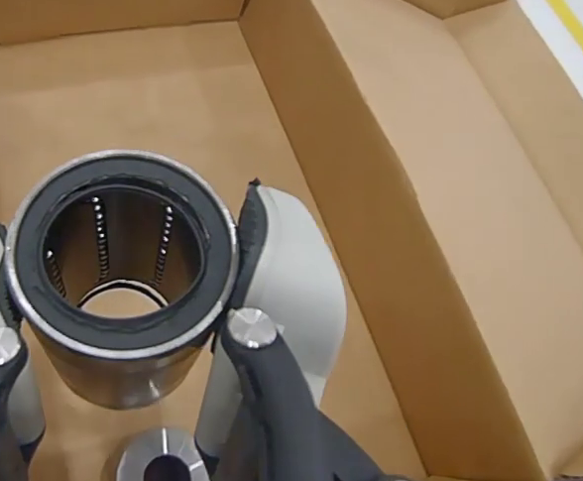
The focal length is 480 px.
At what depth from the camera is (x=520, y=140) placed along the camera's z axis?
0.404 meters

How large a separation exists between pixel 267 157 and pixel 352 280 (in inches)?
3.48

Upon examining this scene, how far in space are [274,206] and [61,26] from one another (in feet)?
0.799

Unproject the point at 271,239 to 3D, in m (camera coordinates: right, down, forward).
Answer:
(-0.004, 0.000, 0.106)

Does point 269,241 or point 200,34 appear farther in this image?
point 200,34

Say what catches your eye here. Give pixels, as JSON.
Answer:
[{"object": "bearing", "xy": [106, 369]}]

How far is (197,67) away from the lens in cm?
30.6

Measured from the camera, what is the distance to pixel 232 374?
90 millimetres

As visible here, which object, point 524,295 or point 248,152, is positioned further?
point 248,152

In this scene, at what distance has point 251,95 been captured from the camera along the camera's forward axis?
1.025ft

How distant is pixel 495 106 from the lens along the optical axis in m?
0.406

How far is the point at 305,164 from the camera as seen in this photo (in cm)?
29.9

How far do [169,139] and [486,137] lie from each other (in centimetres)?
21.5

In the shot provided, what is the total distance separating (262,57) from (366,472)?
0.932 feet

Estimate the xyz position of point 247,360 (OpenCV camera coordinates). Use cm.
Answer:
(-0.8, 2.1, 8.7)

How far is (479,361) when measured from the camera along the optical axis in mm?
226

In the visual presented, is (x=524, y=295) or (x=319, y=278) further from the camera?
(x=524, y=295)

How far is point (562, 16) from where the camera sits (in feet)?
5.375
